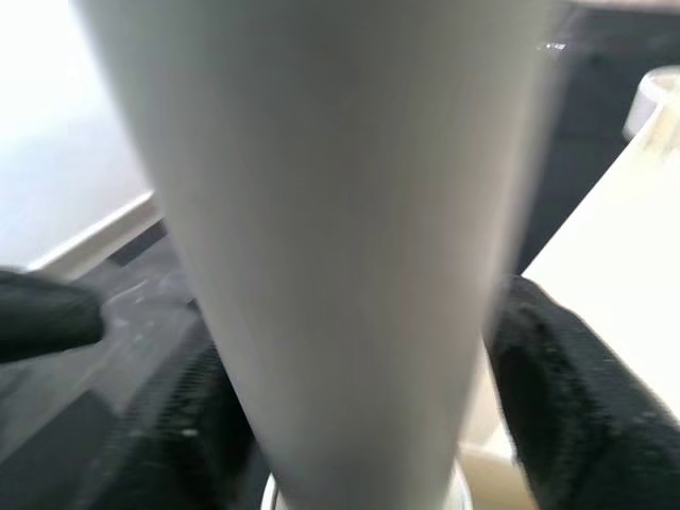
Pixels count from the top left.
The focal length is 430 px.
Which sits closer to the camera, the point at column 338, row 78 or the point at column 293, row 486, in this frame?
point at column 338, row 78
Checking: how far is the point at column 338, row 78 from the point at column 522, row 324 (mm)? Number only.
50
What's the depth of the point at column 403, row 457 in this frame (mm)? Number only.
64
How far do you reckon the point at column 545, row 387 is from the point at column 404, row 489 (mm)? Number only.
28
Guess how far the point at column 404, row 489 is from the lens. Report lengths in mm. Number only.
71
